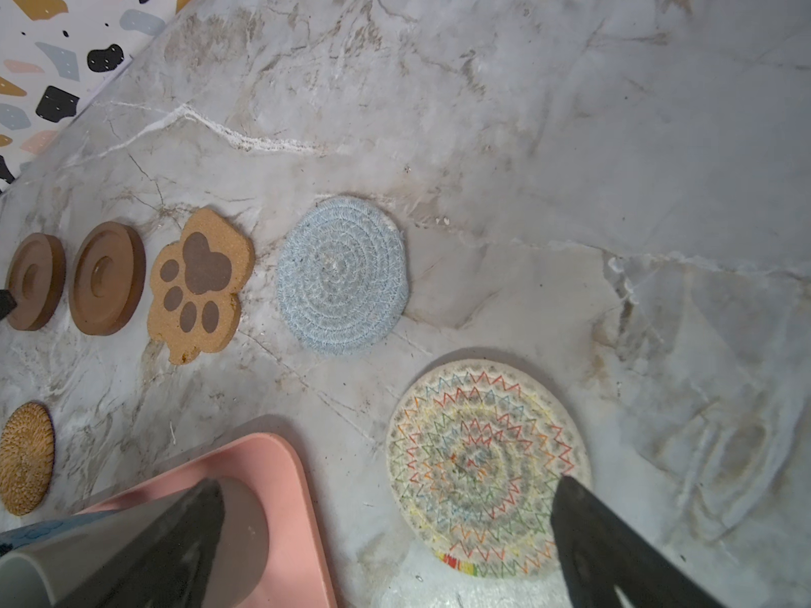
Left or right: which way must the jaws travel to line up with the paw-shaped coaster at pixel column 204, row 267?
From what I can see, left.
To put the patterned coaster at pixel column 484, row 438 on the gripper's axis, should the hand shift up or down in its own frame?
Shift down.
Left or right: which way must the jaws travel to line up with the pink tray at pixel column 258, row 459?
From what I can see, left.
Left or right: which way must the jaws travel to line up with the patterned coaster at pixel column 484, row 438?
From what I can see, right.
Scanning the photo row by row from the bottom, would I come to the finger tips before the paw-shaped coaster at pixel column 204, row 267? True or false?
True.
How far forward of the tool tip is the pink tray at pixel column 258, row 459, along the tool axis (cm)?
It's 10.7 cm.
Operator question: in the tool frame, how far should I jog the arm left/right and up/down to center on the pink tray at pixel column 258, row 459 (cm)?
Move 9.3 cm left and 11.4 cm down.
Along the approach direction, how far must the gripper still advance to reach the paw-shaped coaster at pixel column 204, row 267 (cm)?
Approx. 20.7 cm.
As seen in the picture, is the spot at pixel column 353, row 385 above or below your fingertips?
In the picture, the spot at pixel column 353, row 385 is above the fingertips.
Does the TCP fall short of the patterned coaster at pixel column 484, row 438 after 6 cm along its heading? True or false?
True
